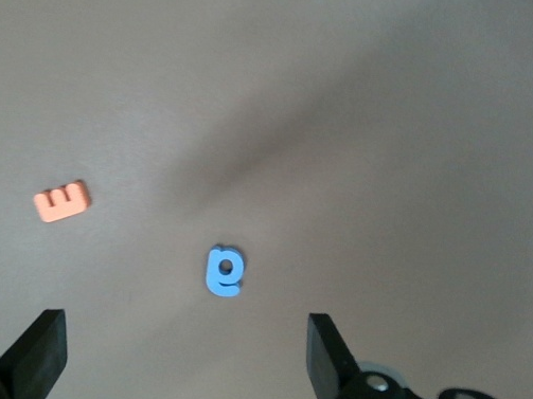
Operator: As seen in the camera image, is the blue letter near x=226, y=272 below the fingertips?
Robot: No
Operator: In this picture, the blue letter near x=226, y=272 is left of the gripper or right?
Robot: Right
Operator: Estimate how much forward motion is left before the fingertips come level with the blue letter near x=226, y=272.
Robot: Roughly 11cm
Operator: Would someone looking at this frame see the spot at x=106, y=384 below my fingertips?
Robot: Yes
